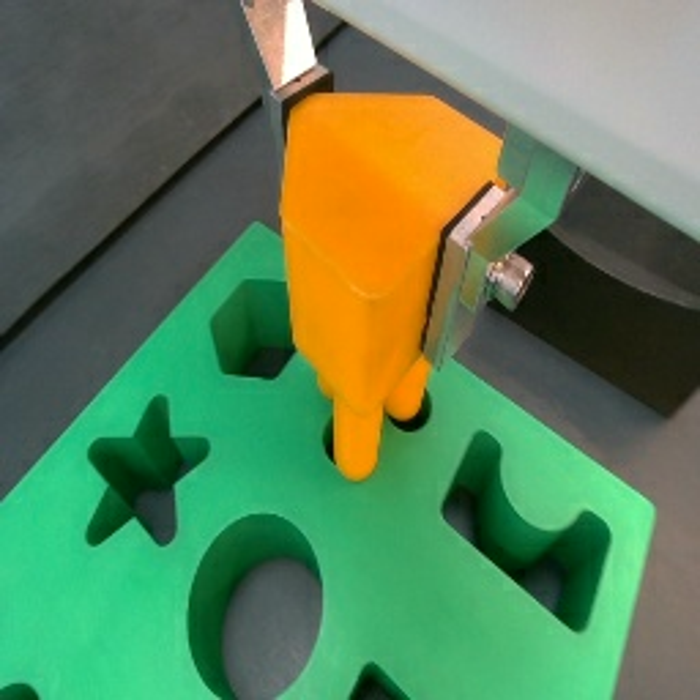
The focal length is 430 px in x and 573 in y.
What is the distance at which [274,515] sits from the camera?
179mm

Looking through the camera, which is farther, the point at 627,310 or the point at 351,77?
the point at 351,77

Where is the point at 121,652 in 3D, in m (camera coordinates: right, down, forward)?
(-0.082, 0.083, 0.157)

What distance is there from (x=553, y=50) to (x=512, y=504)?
147mm

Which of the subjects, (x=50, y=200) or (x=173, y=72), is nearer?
(x=50, y=200)

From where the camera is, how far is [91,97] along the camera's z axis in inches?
12.31

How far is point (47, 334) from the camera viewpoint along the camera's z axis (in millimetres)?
287

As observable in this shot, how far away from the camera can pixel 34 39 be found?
29.1 cm

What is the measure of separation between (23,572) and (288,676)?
0.377 ft

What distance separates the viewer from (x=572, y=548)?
196 mm

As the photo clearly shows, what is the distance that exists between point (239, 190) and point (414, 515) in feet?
0.83

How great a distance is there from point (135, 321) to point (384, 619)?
22.2cm

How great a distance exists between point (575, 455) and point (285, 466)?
127 mm

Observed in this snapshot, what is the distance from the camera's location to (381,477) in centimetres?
18.4

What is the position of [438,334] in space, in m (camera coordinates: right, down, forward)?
(0.029, -0.004, 0.128)

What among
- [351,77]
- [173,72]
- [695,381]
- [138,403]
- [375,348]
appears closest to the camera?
[375,348]

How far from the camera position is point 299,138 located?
0.13m

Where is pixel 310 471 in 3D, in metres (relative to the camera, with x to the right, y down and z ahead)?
(-0.014, 0.039, 0.186)

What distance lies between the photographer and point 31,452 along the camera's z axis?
0.25 metres

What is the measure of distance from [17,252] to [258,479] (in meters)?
0.23

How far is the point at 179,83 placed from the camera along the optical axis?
13.91 inches

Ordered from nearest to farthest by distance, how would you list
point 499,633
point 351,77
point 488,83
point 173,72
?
point 488,83 < point 499,633 < point 173,72 < point 351,77

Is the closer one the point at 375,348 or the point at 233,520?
the point at 375,348
